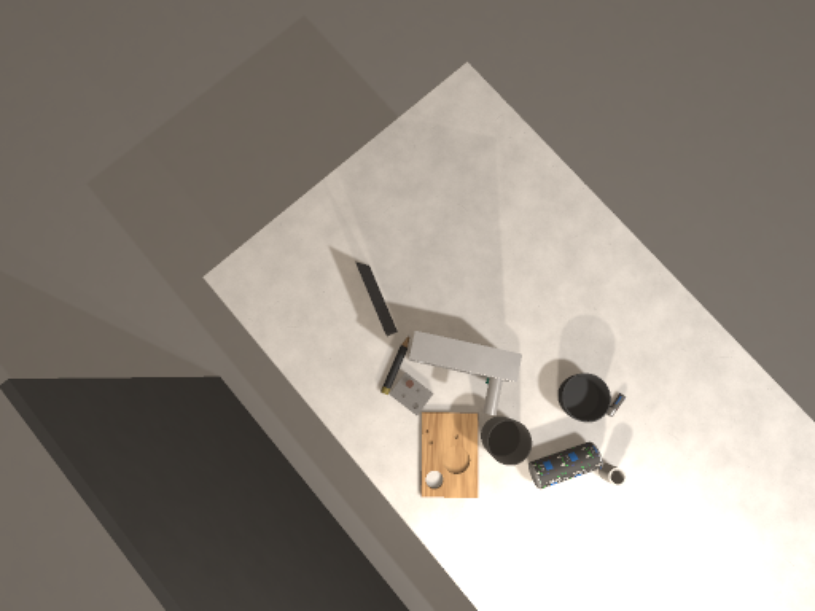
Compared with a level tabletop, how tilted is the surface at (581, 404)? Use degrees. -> 1
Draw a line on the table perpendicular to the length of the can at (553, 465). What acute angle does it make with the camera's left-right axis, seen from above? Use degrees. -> 72
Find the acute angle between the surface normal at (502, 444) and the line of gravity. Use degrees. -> 1
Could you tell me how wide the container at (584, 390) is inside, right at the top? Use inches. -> 3.5
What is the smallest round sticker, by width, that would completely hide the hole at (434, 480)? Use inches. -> 1.4
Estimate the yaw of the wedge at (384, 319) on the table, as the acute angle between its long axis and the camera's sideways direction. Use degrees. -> 67
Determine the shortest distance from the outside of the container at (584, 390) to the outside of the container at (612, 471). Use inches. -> 3.7
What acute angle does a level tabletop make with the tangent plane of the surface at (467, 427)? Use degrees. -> 0
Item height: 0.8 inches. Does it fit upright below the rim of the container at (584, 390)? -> yes
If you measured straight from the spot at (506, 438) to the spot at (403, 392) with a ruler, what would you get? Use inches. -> 9.0
